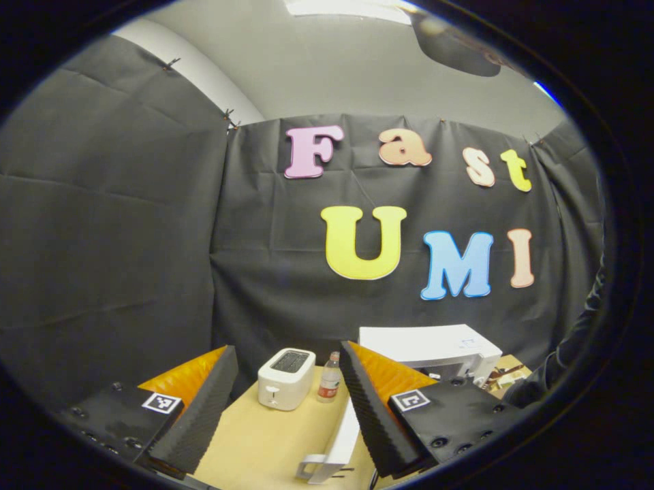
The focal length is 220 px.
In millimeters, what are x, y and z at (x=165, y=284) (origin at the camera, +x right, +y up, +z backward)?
(-576, -163, -615)

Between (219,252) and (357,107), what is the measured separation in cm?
240.1

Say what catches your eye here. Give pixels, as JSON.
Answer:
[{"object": "table", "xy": [264, 442]}]

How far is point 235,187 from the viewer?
0.963 meters

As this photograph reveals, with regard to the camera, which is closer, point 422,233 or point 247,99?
point 422,233

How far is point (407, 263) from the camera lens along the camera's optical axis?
87.4cm

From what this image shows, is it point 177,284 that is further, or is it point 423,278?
point 423,278

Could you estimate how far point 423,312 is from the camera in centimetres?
84.2

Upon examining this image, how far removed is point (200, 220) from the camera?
0.832 m

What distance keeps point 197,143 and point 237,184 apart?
12.21 inches

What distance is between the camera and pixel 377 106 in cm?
199.5

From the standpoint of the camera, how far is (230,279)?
0.890m

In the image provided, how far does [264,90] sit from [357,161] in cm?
206.0

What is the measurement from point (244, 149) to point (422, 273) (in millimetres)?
1125

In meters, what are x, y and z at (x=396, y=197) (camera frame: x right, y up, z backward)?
(0.314, 0.233, -0.911)

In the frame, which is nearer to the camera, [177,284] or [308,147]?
[177,284]

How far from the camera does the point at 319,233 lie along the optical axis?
0.911 meters

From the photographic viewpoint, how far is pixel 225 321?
87.0cm
